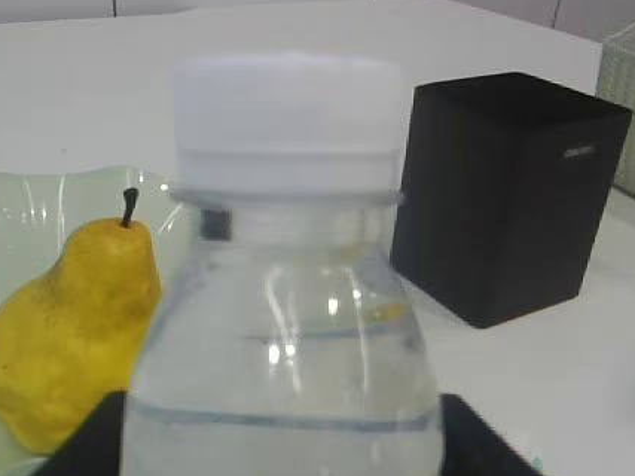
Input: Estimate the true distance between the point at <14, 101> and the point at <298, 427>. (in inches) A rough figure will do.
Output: 23 in
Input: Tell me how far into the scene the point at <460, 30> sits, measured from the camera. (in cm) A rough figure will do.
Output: 92 cm
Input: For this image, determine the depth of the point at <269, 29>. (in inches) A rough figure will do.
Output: 35 in
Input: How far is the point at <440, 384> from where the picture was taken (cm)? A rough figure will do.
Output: 33 cm
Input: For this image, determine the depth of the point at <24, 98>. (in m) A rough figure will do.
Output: 0.61 m
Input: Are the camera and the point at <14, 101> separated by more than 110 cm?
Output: no
